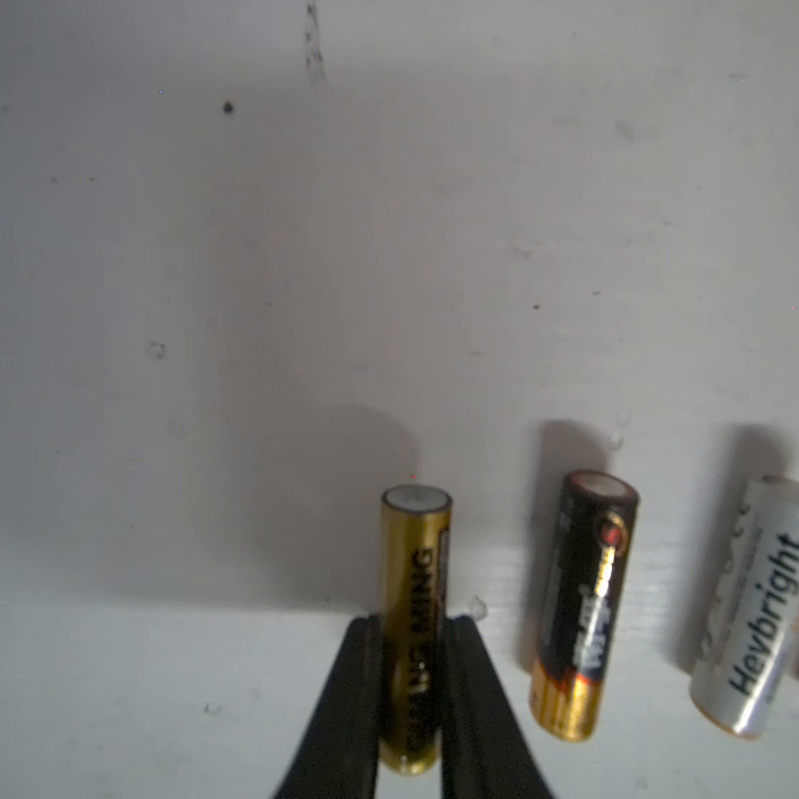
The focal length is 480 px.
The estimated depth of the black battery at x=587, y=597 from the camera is 8.9 centimeters.
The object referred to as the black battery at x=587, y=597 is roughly 5.1 centimeters long.
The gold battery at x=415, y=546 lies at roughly 8.0 centimeters from the camera.
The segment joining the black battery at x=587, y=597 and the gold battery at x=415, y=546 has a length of 3.5 centimeters.
